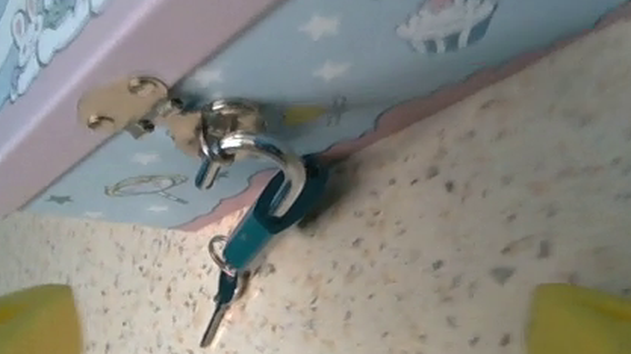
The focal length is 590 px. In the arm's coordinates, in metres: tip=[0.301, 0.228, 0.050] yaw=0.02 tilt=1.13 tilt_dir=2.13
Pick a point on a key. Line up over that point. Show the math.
Key: at (229, 282)
Where the gripper would land: (456, 325)
Error right in the image ≈ -0.073 m
Error up in the image ≈ 0.015 m
Image right, in the arm's axes = (cos(yaw), sin(yaw)) = (cos(0.02), sin(0.02)) = (1.000, 0.020)
Image up, in the arm's axes = (-sin(yaw), cos(yaw)) = (-0.020, 1.000)
Move = error right * image right + error up * image up = -0.073 * (1.000, 0.020) + 0.015 * (-0.020, 1.000) = (-0.073, 0.014) m
Goal = tip + move = (0.301, 0.228) + (-0.073, 0.014) = (0.228, 0.242) m
Distance to move = sqrt((-0.073)^2 + 0.014^2) = 0.074 m
Lined up before moving (within 0.02 m)? 0.074 >= 0.02, so no
